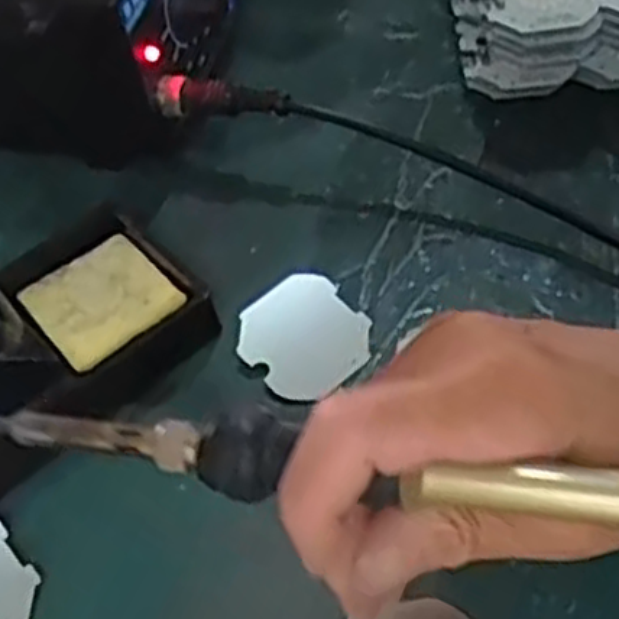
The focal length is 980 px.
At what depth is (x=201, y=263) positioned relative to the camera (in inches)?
15.83

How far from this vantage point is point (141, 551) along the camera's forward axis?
332mm

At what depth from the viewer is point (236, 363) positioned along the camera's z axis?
0.375m

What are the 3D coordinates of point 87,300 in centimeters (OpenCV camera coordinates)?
(-8.7, -0.4, 38.6)

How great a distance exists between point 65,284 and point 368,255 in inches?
4.82

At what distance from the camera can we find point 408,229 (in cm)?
41.4

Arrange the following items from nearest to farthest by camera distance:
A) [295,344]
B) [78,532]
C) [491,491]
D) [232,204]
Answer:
[491,491] < [78,532] < [295,344] < [232,204]

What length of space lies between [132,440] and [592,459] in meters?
0.115

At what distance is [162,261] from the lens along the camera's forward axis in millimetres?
391

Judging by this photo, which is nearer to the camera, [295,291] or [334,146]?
[295,291]

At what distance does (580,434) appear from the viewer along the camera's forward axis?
0.230m

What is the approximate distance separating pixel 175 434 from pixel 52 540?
106 millimetres

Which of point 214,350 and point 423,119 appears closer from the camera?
point 214,350

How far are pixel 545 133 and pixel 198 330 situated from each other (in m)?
0.183

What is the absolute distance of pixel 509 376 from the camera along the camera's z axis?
9.02 inches

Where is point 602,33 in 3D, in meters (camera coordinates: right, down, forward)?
(0.129, -0.121, 0.424)

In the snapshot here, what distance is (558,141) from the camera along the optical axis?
43.4 cm

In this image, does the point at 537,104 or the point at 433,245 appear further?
the point at 537,104

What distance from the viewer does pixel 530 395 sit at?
228 millimetres

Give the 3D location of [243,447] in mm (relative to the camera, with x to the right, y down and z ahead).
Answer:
(-16, 34, 241)

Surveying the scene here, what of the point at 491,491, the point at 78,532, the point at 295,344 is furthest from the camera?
the point at 295,344

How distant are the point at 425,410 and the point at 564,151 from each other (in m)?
0.242

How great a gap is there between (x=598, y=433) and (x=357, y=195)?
8.57 inches
